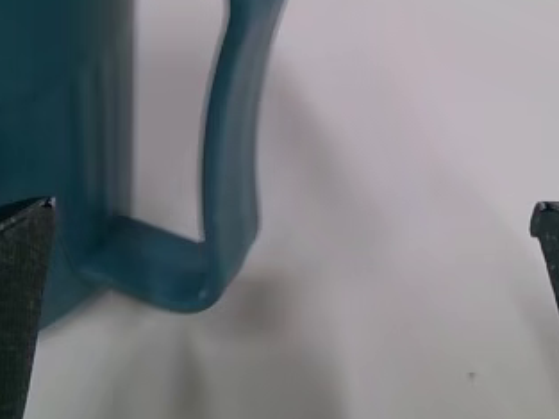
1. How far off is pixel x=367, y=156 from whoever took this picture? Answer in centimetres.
That's 18.9 centimetres.
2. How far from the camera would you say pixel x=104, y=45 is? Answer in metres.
The depth is 0.116 metres.
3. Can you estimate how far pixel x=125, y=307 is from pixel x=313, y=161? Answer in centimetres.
Roughly 6.6 centimetres.
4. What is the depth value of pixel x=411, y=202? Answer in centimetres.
17.8 centimetres or so.
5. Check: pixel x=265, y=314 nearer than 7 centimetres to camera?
No
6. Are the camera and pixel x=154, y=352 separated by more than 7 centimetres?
Yes
